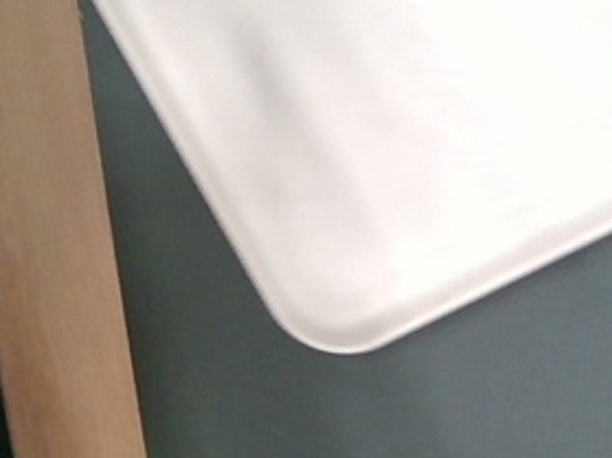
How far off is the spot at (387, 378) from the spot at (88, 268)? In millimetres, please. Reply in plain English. The distance is about 212 millimeters.
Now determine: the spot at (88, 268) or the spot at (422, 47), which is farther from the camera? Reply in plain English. The more distant is the spot at (422, 47).
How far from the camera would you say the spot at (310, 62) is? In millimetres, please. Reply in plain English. Around 362 millimeters.
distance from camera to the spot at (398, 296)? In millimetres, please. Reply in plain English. Close to 367 millimeters.
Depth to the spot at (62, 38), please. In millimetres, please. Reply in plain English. I'd say 186 millimeters.
